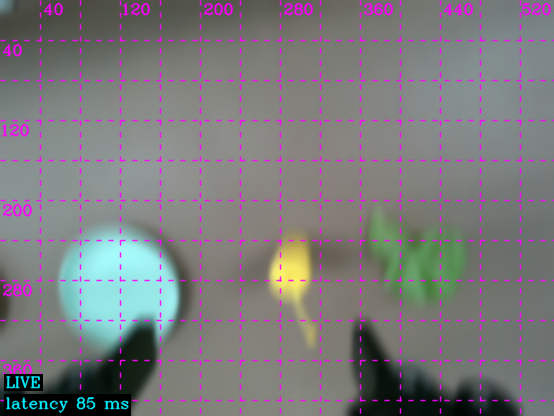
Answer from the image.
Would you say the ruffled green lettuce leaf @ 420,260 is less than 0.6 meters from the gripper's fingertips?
Yes.
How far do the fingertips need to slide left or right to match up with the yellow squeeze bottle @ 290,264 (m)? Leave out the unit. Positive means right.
0.025
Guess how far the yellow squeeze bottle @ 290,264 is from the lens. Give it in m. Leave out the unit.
0.376
